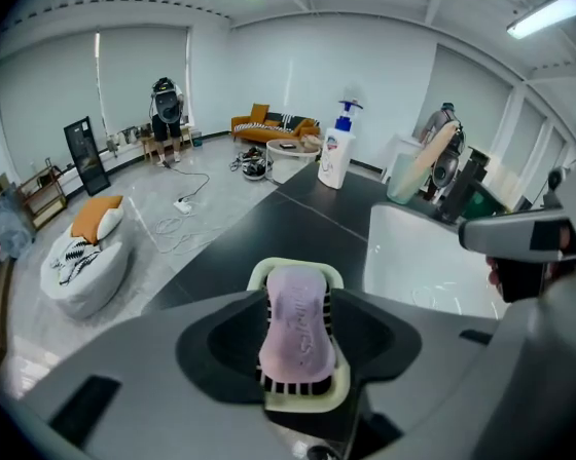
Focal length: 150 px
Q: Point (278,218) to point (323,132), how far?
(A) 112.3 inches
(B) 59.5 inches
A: A
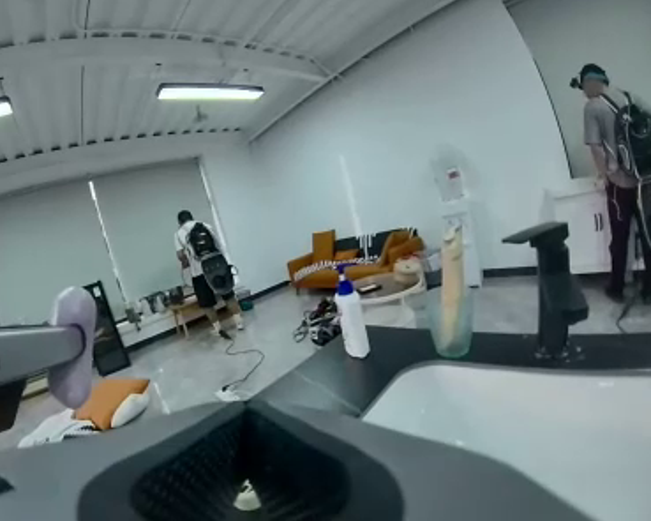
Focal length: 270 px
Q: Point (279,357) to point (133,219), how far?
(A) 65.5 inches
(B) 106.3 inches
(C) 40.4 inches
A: B
